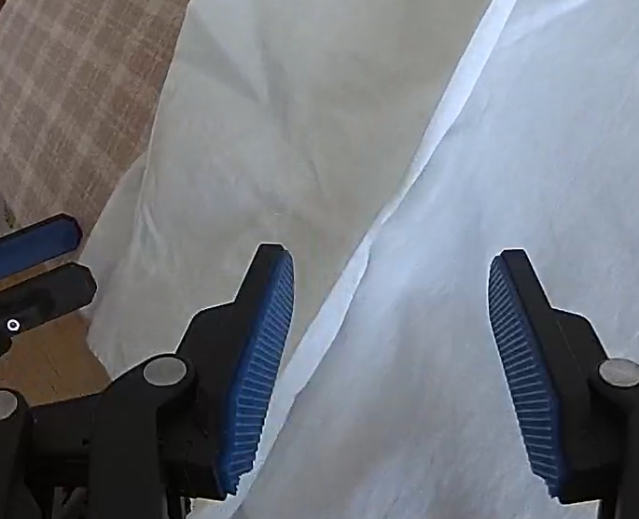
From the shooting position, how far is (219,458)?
0.245 feet

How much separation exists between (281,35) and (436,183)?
82 mm

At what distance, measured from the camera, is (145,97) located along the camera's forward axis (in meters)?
0.257

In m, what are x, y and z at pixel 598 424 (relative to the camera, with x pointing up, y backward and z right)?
(-0.026, -0.074, 0.038)

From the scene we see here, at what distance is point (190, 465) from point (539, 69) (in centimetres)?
13.6

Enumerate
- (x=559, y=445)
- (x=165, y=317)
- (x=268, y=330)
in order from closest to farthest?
(x=559, y=445) → (x=268, y=330) → (x=165, y=317)

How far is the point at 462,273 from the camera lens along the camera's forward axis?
0.519ft

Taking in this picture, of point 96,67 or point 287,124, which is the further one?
point 96,67

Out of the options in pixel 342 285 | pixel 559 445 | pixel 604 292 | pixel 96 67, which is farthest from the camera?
pixel 96 67

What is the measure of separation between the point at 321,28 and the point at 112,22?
16.0 centimetres

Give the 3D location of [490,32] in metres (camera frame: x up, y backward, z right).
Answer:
(0.067, -0.156, 0.051)

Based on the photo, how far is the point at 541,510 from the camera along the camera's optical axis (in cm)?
14.2

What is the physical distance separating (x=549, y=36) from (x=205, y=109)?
0.124 m

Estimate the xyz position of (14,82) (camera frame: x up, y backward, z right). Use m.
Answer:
(0.107, -0.338, -0.211)

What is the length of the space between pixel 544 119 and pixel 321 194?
0.231 feet

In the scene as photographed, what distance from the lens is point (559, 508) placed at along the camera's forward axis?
140mm

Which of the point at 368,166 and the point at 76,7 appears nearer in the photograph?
the point at 368,166

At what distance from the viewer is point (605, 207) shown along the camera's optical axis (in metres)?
0.138

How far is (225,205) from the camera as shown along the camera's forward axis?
0.196m

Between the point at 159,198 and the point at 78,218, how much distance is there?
85 mm

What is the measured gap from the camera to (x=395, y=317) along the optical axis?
16.8cm

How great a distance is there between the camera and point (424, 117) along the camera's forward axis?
0.163 meters

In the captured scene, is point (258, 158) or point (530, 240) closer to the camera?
point (530, 240)
